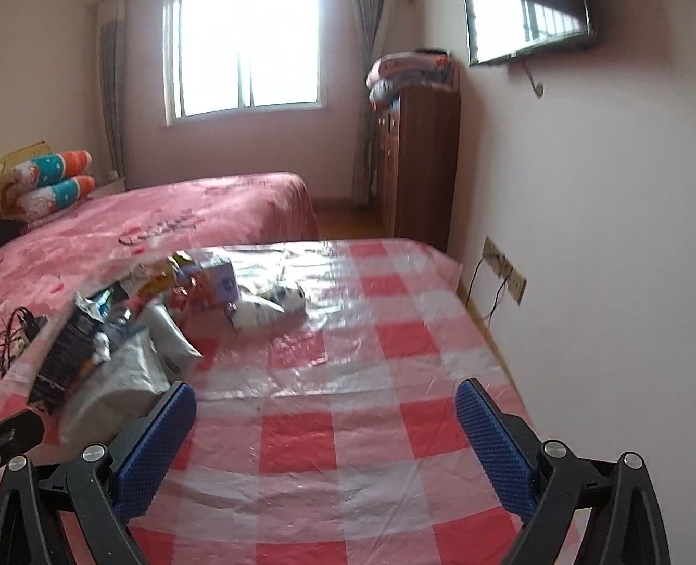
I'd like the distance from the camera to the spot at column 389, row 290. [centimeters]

41.8

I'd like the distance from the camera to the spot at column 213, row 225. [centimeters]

91.7

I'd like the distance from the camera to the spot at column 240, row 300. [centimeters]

35.1

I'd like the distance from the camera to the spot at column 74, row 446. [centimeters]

15.5

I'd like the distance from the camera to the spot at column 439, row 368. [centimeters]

29.2

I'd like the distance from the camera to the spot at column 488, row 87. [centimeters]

102.9

